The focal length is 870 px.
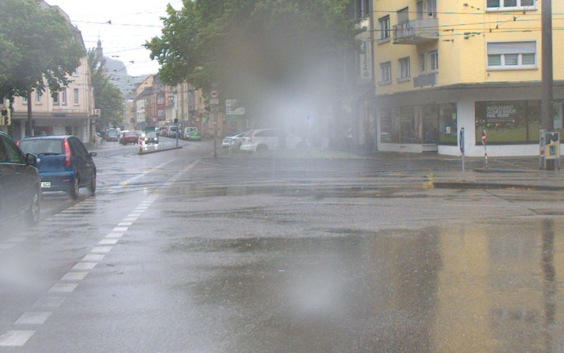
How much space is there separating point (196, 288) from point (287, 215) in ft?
23.4

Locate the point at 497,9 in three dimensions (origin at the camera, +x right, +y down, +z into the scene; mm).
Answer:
(10692, -7881, 43386)

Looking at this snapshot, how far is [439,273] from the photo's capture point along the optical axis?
32.5ft

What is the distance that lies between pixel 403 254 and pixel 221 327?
4.77m

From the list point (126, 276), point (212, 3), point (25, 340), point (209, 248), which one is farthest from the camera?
point (212, 3)

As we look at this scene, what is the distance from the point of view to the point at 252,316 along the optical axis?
7640mm

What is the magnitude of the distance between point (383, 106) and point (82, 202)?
37.9 meters

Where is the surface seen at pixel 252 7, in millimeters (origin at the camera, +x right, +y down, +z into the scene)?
(-1761, -9456, 51049)

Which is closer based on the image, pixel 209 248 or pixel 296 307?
pixel 296 307

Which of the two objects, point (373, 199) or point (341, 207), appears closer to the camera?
point (341, 207)

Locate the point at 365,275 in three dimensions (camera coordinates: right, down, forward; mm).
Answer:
(920, 1038, 9708)

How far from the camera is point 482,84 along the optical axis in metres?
43.5

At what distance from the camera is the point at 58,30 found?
77.7m

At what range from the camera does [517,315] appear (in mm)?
7801

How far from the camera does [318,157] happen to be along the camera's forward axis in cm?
4829

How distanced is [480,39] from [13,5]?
4798 cm

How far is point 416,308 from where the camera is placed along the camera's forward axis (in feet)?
26.6

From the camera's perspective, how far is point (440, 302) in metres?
8.32

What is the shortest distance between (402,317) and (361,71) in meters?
50.5

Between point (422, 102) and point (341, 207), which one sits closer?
point (341, 207)

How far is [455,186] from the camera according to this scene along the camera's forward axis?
22.8m

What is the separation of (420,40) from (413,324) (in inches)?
1608

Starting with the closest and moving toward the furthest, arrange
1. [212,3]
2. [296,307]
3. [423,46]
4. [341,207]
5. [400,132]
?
1. [296,307]
2. [341,207]
3. [423,46]
4. [400,132]
5. [212,3]
